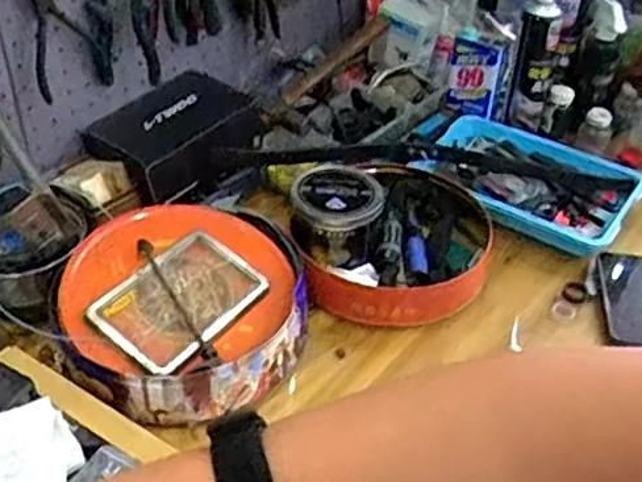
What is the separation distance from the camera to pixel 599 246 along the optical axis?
112.2 cm

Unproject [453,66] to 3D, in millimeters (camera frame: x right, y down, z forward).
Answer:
(223, -294, 1303)

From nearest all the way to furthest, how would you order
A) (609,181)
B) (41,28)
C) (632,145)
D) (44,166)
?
(41,28) → (44,166) → (609,181) → (632,145)

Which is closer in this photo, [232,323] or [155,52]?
[232,323]

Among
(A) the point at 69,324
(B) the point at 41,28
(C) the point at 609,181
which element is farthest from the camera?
(C) the point at 609,181

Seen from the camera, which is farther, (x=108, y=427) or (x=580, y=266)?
(x=580, y=266)

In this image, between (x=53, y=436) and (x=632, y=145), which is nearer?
(x=53, y=436)

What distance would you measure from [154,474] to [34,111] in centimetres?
81.1

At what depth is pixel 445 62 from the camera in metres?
1.310

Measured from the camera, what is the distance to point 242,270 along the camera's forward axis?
0.950 meters

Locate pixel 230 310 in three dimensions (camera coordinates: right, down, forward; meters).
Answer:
(-0.106, 0.081, 0.910)

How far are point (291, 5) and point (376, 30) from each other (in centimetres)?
17.5

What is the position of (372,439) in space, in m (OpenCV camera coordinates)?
(0.019, 0.074, 0.288)

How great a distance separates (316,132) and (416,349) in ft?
1.342

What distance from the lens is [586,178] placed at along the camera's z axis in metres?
1.221

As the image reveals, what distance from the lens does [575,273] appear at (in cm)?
113.5

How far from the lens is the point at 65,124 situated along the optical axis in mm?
1051

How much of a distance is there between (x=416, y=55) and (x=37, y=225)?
2.370 ft

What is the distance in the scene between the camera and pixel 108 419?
2.595 ft

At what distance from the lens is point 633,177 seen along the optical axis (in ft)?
4.156

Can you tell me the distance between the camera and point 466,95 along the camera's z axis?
1314 millimetres

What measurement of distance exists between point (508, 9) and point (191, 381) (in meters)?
0.944

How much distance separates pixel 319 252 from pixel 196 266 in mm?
183
